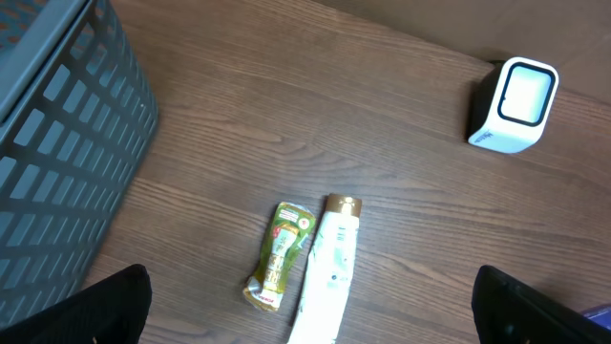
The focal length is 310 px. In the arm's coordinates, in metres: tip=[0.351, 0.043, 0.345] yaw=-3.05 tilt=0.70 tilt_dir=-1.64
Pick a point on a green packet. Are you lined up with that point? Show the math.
Green packet: at (280, 253)
Going straight down, the gripper lands at: (272, 256)
Gap right in the image ≈ 0.009 m
Gap up in the image ≈ 0.003 m
Image right, in the arm's axes = (cos(yaw), sin(yaw)) = (cos(-3.05), sin(-3.05)) = (-0.996, -0.091)
Image up, in the arm's axes = (-sin(yaw), cos(yaw)) = (0.091, -0.996)
Move = gap right × image right + gap up × image up = 0.009 × (-0.996, -0.091) + 0.003 × (0.091, -0.996) = (-0.009, -0.004) m
New position = tip + move = (0.351, 0.043) + (-0.009, -0.004) = (0.342, 0.039) m
Length of the move = √((-0.009)² + (-0.004)²) = 0.010 m
Lined up (within 0.02 m)? 0.010 < 0.02, so yes
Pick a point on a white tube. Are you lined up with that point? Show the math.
White tube: at (326, 277)
Going straight down, the gripper lands at: (272, 256)
Gap right in the image ≈ 0.072 m
Gap up in the image ≈ -0.027 m
Image right, in the arm's axes = (cos(yaw), sin(yaw)) = (cos(-3.05), sin(-3.05)) = (-0.996, -0.091)
Image up, in the arm's axes = (-sin(yaw), cos(yaw)) = (0.091, -0.996)
Move = gap right × image right + gap up × image up = 0.072 × (-0.996, -0.091) + (-0.027) × (0.091, -0.996) = (-0.074, 0.020) m
New position = tip + move = (0.351, 0.043) + (-0.074, 0.020) = (0.277, 0.063) m
Length of the move = √((-0.074)² + 0.020²) = 0.077 m
Lined up (within 0.02 m)? 0.077 ≥ 0.02, so no
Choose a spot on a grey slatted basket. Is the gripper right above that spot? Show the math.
Grey slatted basket: at (57, 143)
Going straight down, the gripper lands at: (272, 256)
Gap right in the image ≈ -0.176 m
Gap up in the image ≈ 0.086 m
Image right, in the arm's axes = (cos(yaw), sin(yaw)) = (cos(-3.05), sin(-3.05)) = (-0.996, -0.091)
Image up, in the arm's axes = (-sin(yaw), cos(yaw)) = (0.091, -0.996)
Move = gap right × image right + gap up × image up = -0.176 × (-0.996, -0.091) + 0.086 × (0.091, -0.996) = (0.183, -0.070) m
New position = tip + move = (0.351, 0.043) + (0.183, -0.070) = (0.534, -0.027) m
Length of the move = √(0.183² + (-0.070)²) = 0.196 m
Lined up (within 0.02 m)? 0.196 ≥ 0.02, so no
